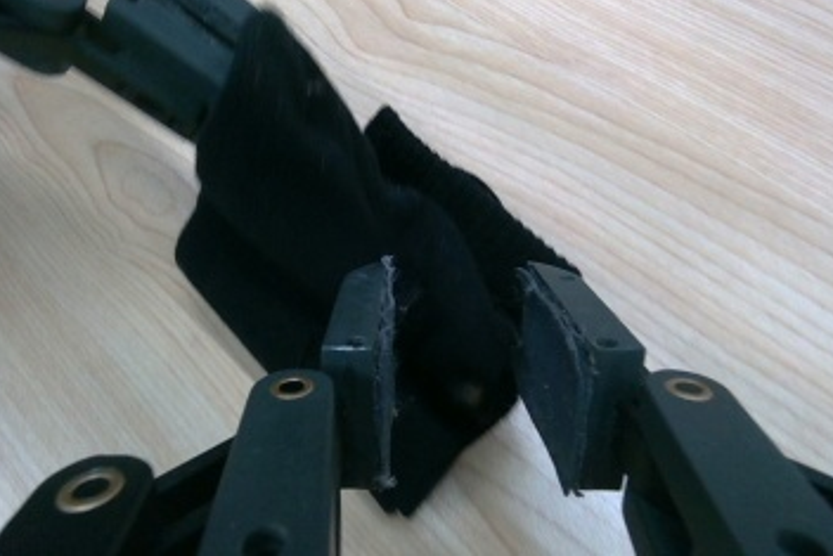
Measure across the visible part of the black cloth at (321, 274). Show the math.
True size ≈ 7.6 cm
Edges: (251, 349), (435, 155)
Apparent size = √((435 - 251)² + (349 - 155)²) = 267 px
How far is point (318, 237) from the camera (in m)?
0.099
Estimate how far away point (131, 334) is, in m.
0.152
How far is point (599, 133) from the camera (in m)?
0.173
